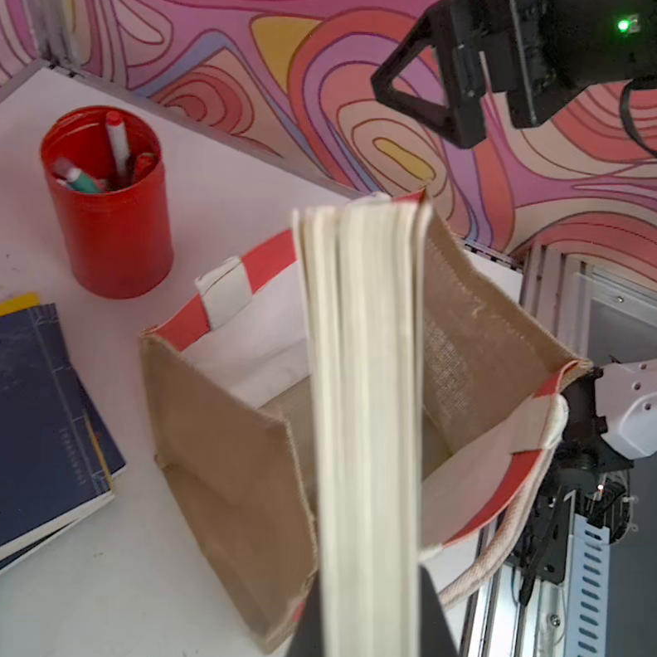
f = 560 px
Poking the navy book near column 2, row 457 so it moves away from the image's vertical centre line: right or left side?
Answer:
right
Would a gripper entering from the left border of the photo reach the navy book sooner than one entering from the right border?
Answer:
yes
